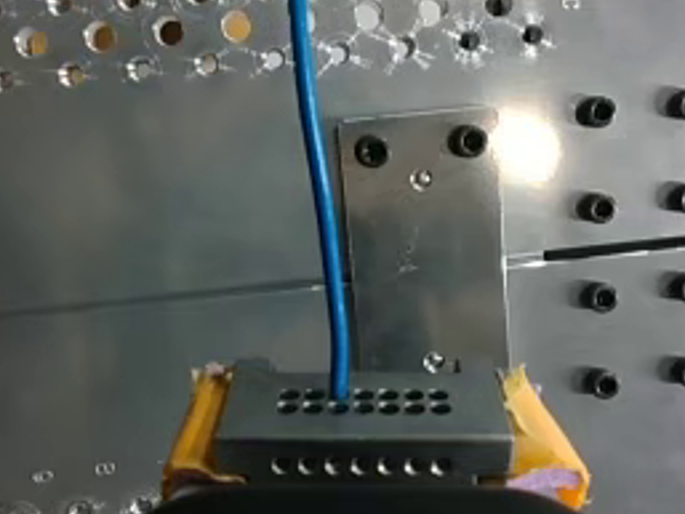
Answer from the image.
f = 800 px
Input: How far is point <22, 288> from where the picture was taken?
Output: ~25.1 cm
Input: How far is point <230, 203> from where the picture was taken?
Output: ~25.2 cm
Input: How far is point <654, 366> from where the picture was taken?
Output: ~27.3 cm
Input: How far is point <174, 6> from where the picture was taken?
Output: ~24.1 cm
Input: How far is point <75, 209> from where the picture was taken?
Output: ~24.8 cm
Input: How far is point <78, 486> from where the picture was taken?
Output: ~26.3 cm
